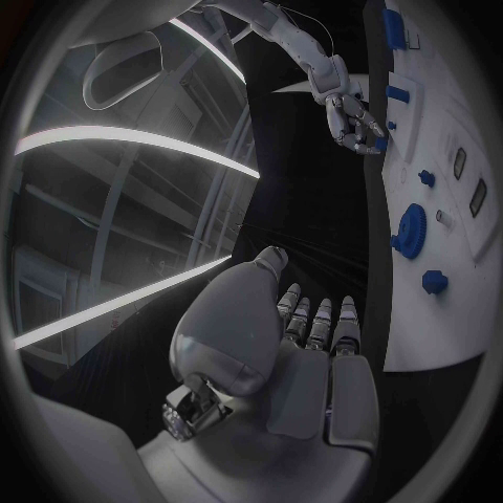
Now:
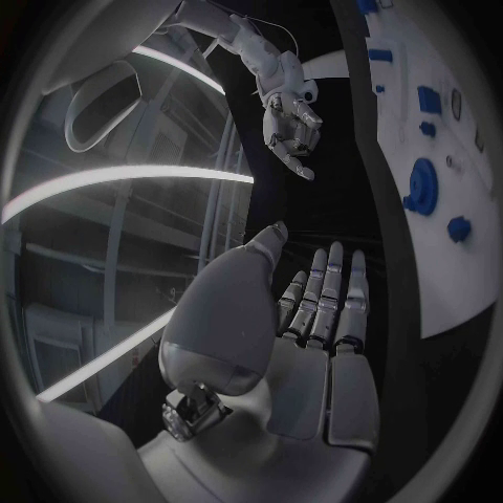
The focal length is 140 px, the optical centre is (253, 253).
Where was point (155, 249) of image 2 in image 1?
[151, 219]
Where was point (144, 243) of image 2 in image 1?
[141, 210]
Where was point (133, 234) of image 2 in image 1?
[132, 198]
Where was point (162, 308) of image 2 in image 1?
[150, 278]
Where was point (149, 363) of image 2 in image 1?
[128, 328]
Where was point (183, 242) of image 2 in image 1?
[180, 219]
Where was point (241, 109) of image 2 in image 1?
[259, 104]
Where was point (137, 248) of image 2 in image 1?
[134, 214]
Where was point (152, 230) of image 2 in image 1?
[151, 199]
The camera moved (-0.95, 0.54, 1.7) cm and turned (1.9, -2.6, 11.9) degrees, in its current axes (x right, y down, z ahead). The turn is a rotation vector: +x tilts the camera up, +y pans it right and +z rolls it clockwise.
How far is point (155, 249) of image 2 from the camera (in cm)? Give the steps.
Same point in image 1: (151, 219)
Lens distortion: too large to triangulate
Estimated depth ≈ 186.5 cm
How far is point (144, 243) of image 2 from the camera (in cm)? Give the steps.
Same point in image 1: (141, 210)
Lens distortion: too large to triangulate
Estimated depth ≈ 174.6 cm
